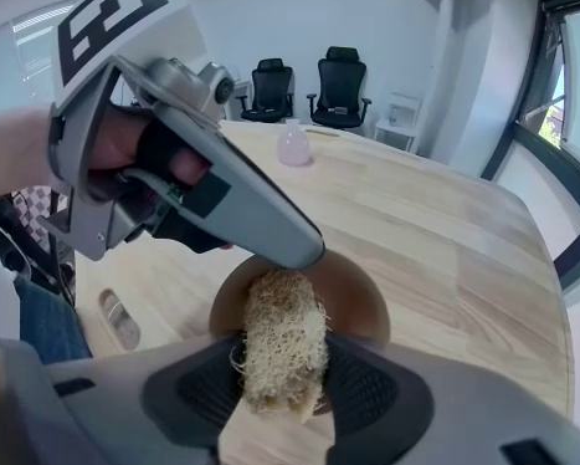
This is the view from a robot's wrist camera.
Is the bowl at (x=354, y=287) more than 20 centimeters from where the picture was taken? Yes or no? No.
Measure point (x=144, y=311) to the bowl at (x=354, y=287), straight line. Round it. 25 centimeters.
Tell me the distance between the camera and point (x=367, y=93). Round it. 178 centimeters.
Point (x=313, y=115) farther than point (x=375, y=256) by? Round it. 162 centimeters.
How far apart, point to point, are point (x=367, y=93) and point (x=193, y=270)? Round it. 247 centimeters.
How far is point (x=193, y=270) from where the picture was taken? Round it. 23 centimeters.
